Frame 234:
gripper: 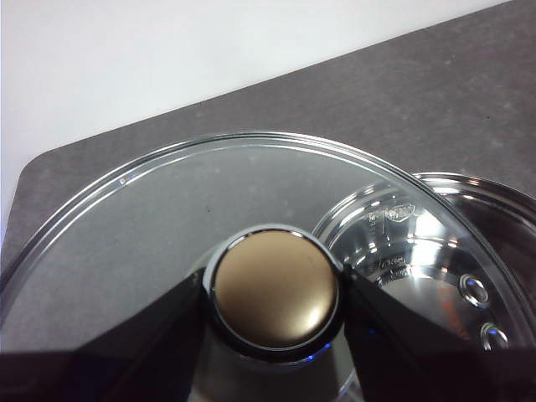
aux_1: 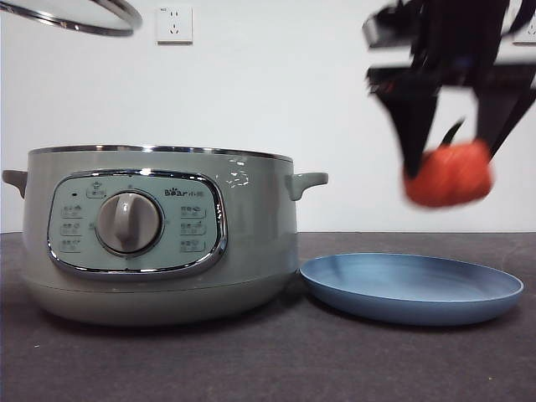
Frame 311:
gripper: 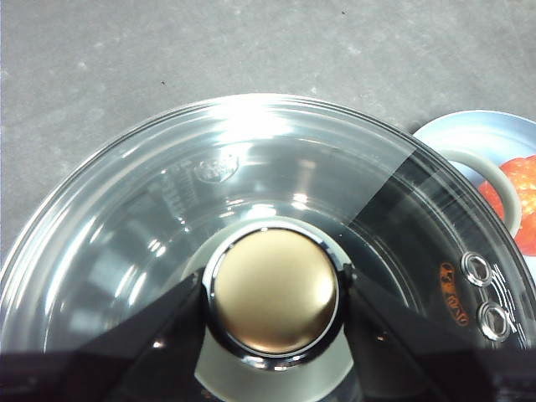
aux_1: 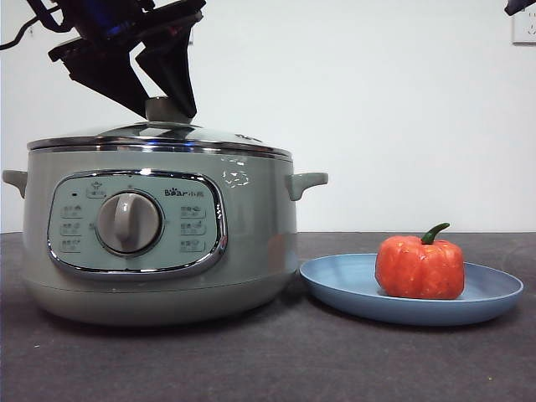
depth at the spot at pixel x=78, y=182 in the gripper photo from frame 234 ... 709 millimetres
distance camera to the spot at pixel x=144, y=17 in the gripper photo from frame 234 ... 649 millimetres
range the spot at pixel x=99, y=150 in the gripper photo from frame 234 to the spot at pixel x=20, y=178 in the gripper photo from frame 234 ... 164 millimetres
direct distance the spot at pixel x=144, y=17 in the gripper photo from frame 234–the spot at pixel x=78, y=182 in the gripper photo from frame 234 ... 317 millimetres
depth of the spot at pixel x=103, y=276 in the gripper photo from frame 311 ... 205 millimetres
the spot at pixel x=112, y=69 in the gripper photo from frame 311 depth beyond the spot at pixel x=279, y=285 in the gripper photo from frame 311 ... 298 millimetres
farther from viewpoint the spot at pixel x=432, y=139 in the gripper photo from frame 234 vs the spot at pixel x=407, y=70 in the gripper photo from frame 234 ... the spot at pixel x=407, y=70 in the gripper photo from frame 234
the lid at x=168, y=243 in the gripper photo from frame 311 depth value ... 231 millimetres
